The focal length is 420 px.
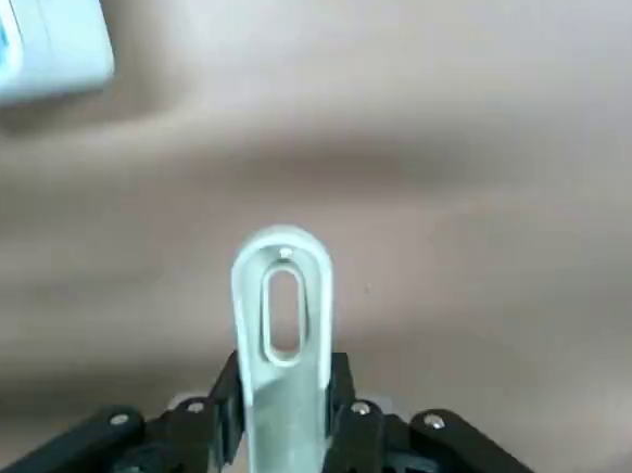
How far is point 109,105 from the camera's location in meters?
0.355

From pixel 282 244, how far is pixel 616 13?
0.348 m

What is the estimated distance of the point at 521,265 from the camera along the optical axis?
382mm

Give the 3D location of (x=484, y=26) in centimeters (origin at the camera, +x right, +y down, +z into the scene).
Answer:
(13.0, -16.2, 32.3)

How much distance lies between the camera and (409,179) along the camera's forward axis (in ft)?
1.191

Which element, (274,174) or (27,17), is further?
(274,174)

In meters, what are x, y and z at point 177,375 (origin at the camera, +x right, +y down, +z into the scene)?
(-0.145, 0.146, 0.439)

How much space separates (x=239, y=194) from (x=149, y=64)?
0.423 ft

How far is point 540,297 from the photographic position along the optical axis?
391 millimetres

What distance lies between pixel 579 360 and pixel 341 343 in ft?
0.764

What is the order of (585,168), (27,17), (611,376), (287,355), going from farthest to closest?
(611,376) > (585,168) > (27,17) > (287,355)

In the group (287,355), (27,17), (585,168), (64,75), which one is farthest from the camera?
(585,168)

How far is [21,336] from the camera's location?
0.434 meters

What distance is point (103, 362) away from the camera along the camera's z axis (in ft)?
1.439

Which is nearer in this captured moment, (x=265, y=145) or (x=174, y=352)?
(x=265, y=145)

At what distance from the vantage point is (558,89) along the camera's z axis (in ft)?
1.097

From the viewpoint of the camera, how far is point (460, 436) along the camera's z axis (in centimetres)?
9.5

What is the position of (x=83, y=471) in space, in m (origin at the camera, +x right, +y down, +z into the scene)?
(-0.050, 0.051, 0.090)

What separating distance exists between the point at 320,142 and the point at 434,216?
119mm

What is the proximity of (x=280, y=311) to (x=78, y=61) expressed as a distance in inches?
10.38

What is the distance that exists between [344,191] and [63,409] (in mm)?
393

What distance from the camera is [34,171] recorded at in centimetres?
37.7

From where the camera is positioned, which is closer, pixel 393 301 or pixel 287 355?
pixel 287 355
